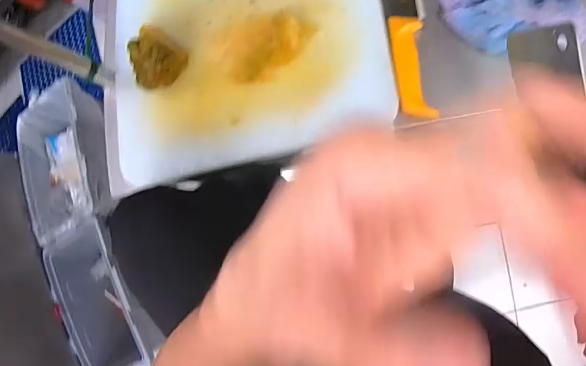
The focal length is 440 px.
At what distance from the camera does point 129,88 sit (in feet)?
1.97

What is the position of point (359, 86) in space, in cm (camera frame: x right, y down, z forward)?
(7.7, -11.5, 51.7)

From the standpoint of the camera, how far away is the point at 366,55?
513 millimetres

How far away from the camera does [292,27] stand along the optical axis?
0.53m

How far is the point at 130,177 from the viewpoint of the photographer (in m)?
0.59

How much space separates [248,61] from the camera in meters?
0.54

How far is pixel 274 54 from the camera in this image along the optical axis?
53.4 centimetres

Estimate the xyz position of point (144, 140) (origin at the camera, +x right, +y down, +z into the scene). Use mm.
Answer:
(-210, -57, 584)

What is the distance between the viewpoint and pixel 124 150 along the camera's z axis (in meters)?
0.60

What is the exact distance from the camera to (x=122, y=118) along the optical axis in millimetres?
602

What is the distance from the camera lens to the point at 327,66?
20.52 inches
